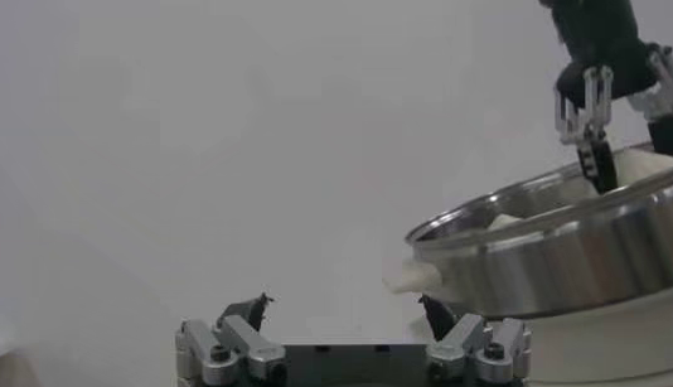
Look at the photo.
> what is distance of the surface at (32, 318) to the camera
0.617 m
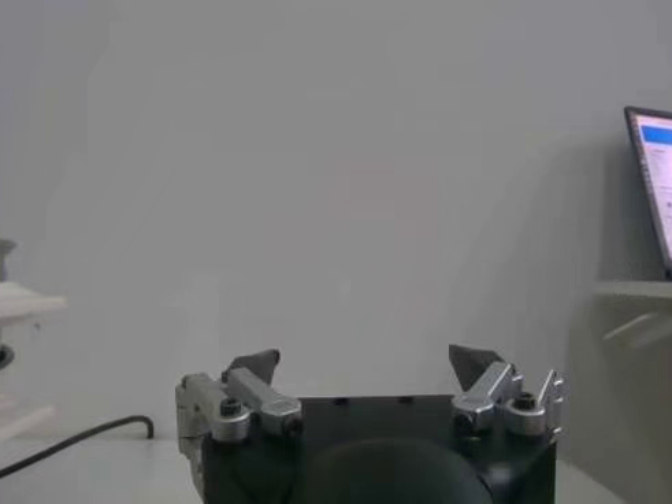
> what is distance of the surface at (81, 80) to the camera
0.557 m
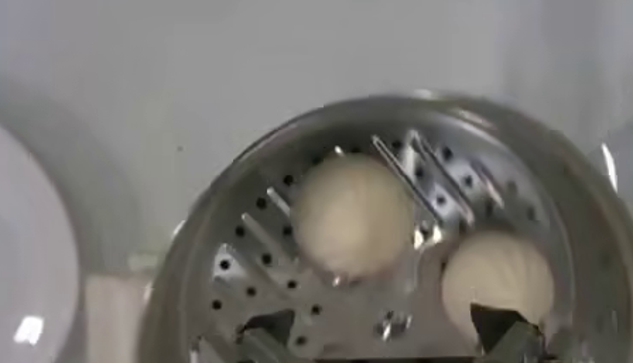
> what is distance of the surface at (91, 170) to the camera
0.445 m
